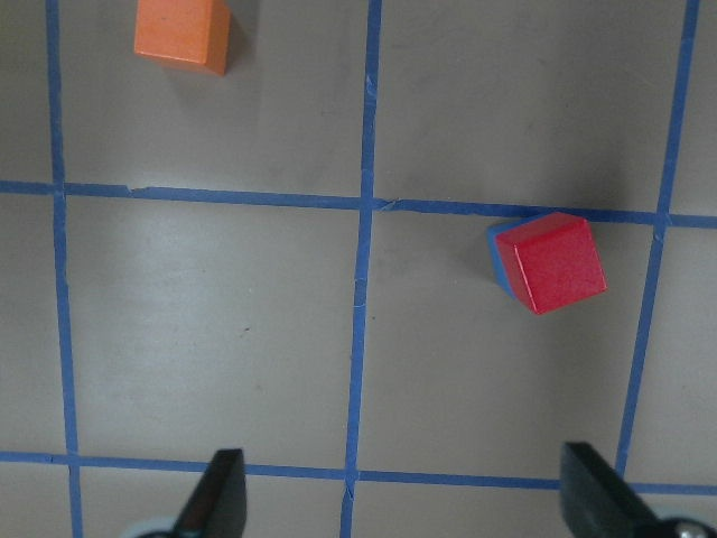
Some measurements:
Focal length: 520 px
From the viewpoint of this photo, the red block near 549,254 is 33.0 centimetres away.
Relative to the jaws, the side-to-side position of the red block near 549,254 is 10.7 centimetres to the right.
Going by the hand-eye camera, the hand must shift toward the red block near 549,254 up.
